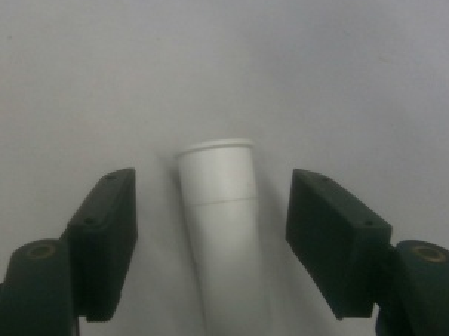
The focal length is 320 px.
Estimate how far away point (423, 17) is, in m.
0.130
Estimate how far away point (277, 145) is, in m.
0.125
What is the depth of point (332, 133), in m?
0.125
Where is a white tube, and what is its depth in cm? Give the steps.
Position in the image: (215, 163)
Opposite edges: (194, 249), (258, 241)
Apparent size = √((258 - 194)² + (249 - 241)²) = 64 px
Physical size ≈ 2.1 cm
Depth = focal length · physical size / apparent size = 320 · 2.1 / 64 = 10.5 cm
